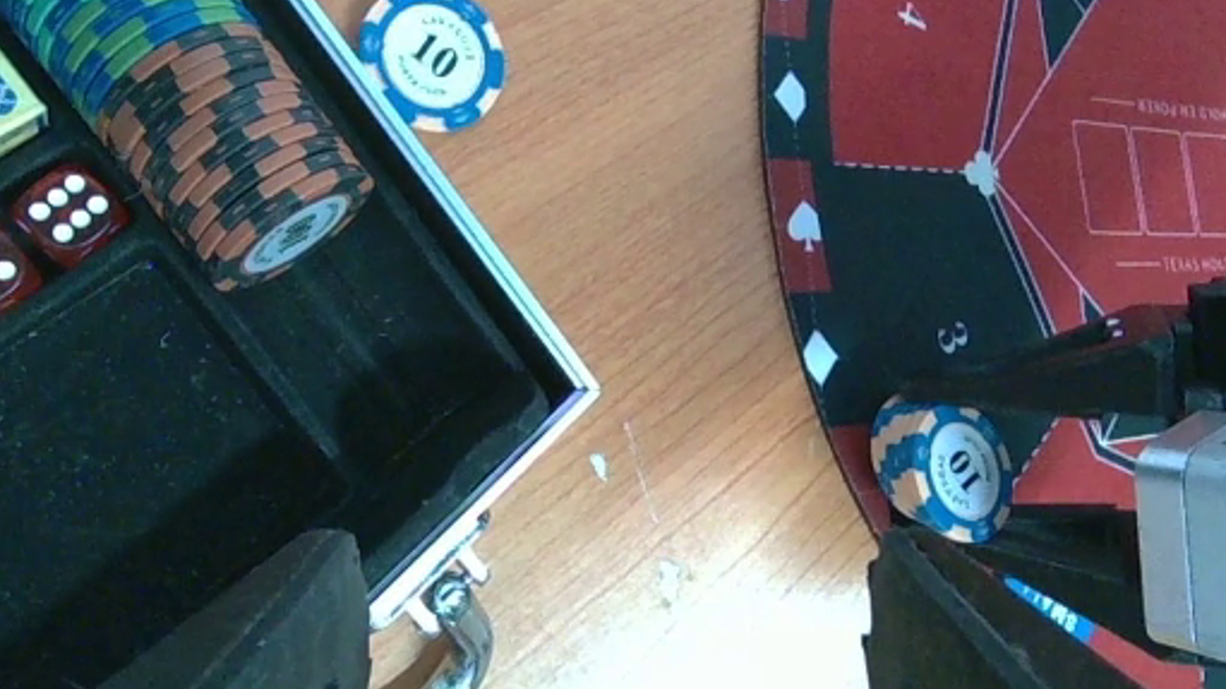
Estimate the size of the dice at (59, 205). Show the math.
Physical size: about 1.7 cm
Endpoints: (35, 182), (100, 246)
Size in pixels = sqrt((100 - 35)^2 + (246 - 182)^2) = 91 px
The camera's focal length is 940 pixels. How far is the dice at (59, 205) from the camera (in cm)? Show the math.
Distance from the camera = focal length * physical size / size in pixels = 940 * 1.7 / 91 = 17.6 cm
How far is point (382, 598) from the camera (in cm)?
18.8
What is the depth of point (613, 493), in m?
0.255
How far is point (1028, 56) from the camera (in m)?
0.363
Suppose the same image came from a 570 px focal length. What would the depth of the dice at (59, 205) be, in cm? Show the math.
Distance from the camera = focal length * physical size / size in pixels = 570 * 1.7 / 91 = 10.6 cm
